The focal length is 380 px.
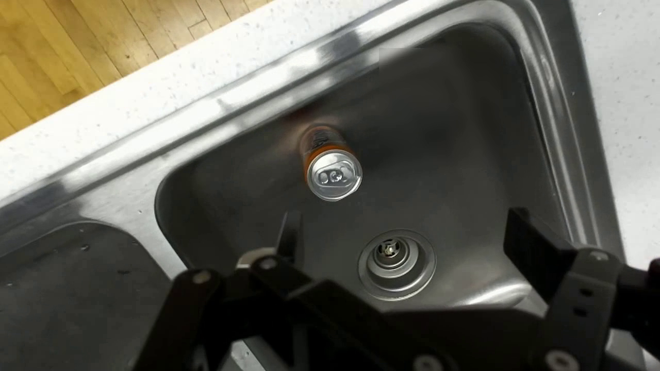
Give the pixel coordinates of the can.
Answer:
[334, 174]

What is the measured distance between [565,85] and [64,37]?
123.2 centimetres

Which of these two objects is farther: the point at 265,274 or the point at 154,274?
the point at 154,274

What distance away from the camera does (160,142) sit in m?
0.310

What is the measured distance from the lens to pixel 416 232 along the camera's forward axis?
52.8 centimetres

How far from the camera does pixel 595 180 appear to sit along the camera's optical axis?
1.220ft

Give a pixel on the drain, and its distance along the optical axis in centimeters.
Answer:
(397, 265), 57.1 centimeters

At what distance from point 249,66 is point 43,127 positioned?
0.169m

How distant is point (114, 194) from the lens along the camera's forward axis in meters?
0.324

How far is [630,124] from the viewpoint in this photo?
360mm

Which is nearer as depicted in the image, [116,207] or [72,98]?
[116,207]

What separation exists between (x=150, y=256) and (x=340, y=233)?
24.0 centimetres

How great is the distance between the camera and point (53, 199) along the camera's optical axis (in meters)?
0.317

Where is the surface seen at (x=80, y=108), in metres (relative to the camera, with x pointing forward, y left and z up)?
(0.296, 0.199, 0.057)

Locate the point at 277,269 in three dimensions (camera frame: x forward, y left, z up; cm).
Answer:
(11.1, 1.6, -2.6)

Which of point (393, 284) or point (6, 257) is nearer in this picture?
point (6, 257)

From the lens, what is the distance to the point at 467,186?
1.653ft

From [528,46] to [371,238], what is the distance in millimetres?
303

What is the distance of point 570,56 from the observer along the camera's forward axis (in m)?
0.328
